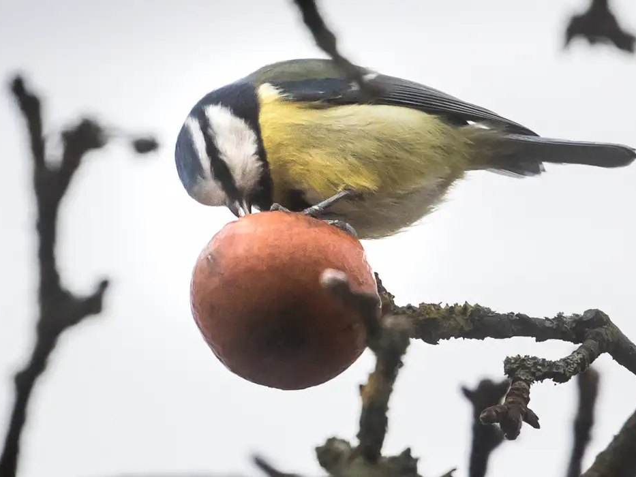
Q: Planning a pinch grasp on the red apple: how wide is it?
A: 1.5 in
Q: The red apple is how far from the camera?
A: 12.9 in
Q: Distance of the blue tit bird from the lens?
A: 17.8 in
